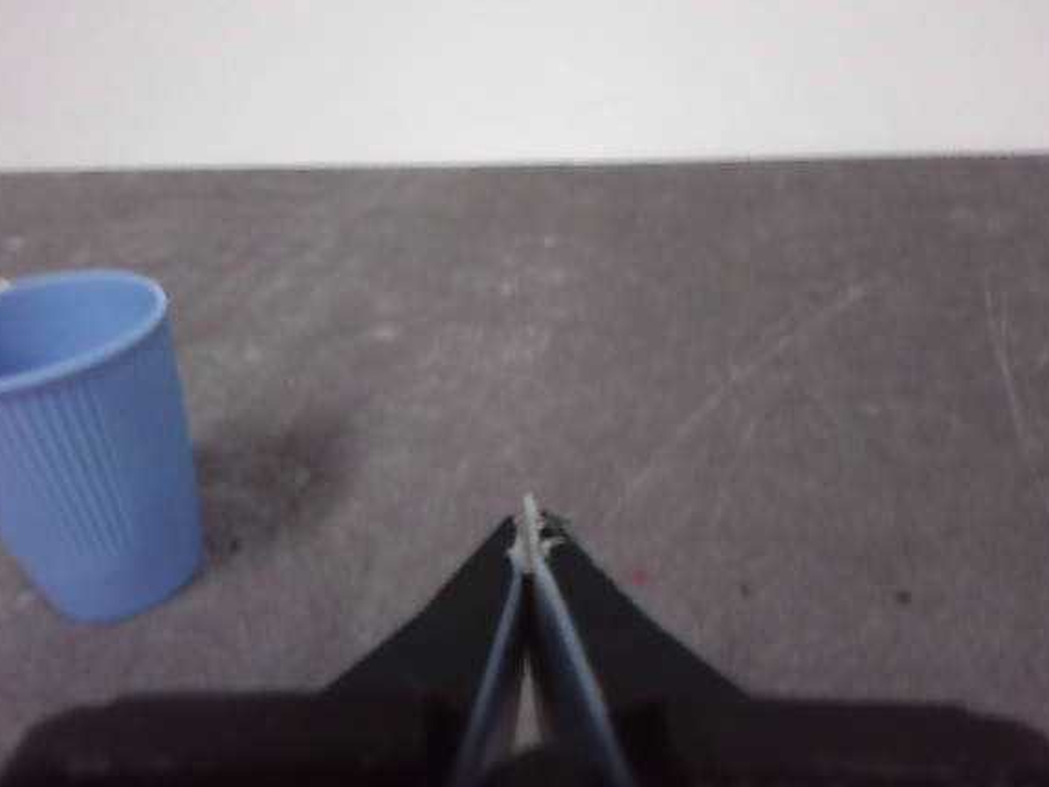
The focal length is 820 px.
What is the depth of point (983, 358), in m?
0.41
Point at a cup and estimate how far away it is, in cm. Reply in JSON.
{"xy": [57, 417], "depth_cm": 24.6}
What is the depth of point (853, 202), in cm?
60.7
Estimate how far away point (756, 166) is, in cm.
69.6
